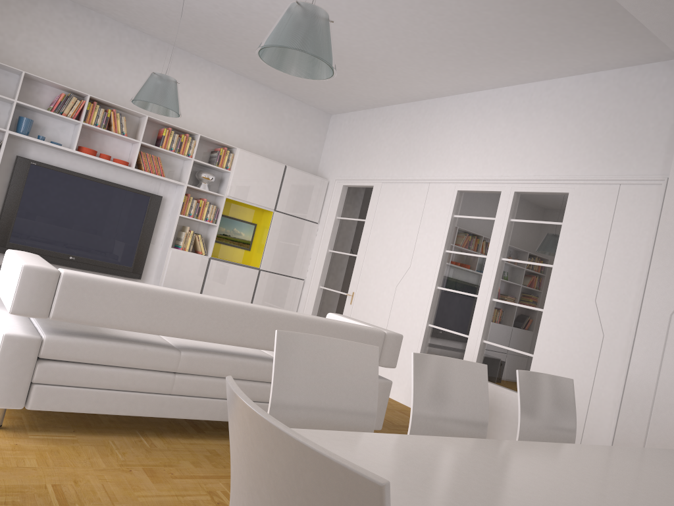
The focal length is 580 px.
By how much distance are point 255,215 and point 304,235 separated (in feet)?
2.46

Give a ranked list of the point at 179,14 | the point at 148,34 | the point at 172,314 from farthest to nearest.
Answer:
the point at 148,34 → the point at 179,14 → the point at 172,314

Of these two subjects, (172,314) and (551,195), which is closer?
(172,314)

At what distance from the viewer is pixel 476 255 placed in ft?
19.5

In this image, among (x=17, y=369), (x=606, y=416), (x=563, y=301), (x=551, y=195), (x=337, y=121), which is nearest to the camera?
(x=17, y=369)

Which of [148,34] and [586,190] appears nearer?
[586,190]

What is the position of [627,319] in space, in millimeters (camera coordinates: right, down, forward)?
(2259, 609, 4537)

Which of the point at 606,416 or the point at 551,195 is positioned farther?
the point at 551,195

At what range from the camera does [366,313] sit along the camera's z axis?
23.2ft

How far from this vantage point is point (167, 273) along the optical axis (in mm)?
7207

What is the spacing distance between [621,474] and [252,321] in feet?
7.34

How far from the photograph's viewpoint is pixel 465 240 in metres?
6.14

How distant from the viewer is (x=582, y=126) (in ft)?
17.3

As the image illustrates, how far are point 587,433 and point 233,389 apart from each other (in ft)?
14.3

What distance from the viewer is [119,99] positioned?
7083mm

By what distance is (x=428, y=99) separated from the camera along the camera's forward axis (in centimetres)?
707

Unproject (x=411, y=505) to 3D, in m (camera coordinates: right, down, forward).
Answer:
(0.16, 0.56, 1.24)

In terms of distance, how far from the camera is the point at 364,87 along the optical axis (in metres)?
7.20

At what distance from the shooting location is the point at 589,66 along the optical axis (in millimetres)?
5205

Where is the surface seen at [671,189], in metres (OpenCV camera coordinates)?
(2.48, -0.38, 4.33)

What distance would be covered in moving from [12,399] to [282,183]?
5.40m

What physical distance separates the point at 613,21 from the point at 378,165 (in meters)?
3.62

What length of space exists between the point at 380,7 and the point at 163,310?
10.7 ft
